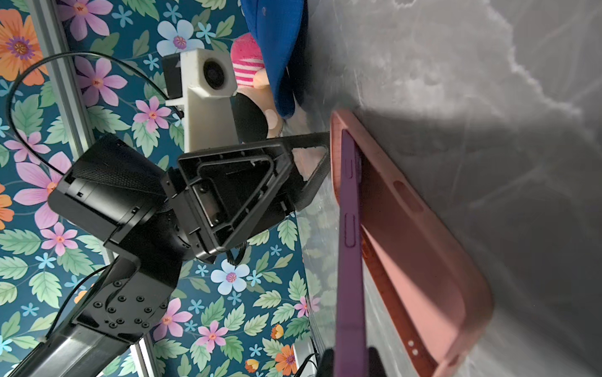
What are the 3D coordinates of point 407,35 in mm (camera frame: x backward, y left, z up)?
(-109, -43, 57)

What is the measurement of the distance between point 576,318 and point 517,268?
18 mm

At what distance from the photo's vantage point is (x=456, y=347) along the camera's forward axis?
0.097m

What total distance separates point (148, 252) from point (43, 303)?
621 mm

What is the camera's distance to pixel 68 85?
2.044 feet

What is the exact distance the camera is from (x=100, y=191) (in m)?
0.251

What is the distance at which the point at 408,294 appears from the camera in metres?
0.130

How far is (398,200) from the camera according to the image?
0.116 metres

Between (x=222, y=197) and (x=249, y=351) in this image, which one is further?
(x=249, y=351)

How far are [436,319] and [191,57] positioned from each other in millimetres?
229

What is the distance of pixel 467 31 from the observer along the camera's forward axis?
0.258 ft

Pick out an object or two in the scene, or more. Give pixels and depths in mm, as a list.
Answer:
- phone case (415,253): 113 mm

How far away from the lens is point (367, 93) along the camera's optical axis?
15.5cm

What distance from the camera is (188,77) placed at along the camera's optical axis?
0.231 metres

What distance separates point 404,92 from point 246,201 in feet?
0.381

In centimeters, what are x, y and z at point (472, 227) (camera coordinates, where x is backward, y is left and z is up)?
(-8.8, -5.9, -1.2)

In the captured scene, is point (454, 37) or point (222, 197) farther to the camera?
point (222, 197)

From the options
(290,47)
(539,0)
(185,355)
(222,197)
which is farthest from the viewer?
(185,355)
